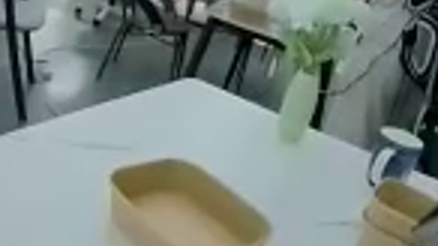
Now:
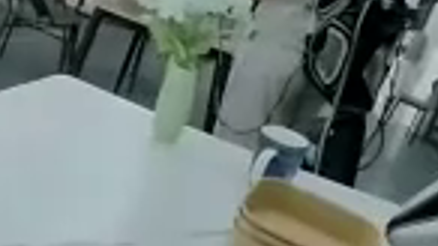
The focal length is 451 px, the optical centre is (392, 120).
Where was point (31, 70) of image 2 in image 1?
[147, 73]
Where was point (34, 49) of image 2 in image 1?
[147, 54]
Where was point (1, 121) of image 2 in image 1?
[141, 119]
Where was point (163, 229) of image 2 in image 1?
[294, 219]
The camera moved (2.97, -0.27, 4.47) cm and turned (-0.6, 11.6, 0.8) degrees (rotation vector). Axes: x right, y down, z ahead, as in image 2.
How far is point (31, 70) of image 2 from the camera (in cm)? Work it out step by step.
In image 1: (147, 73)
Lens distortion: too large to triangulate
Depth ≈ 235.2 cm
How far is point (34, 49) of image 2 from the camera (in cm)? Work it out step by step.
In image 1: (147, 54)
Lens distortion: too large to triangulate
Depth ≈ 265.4 cm
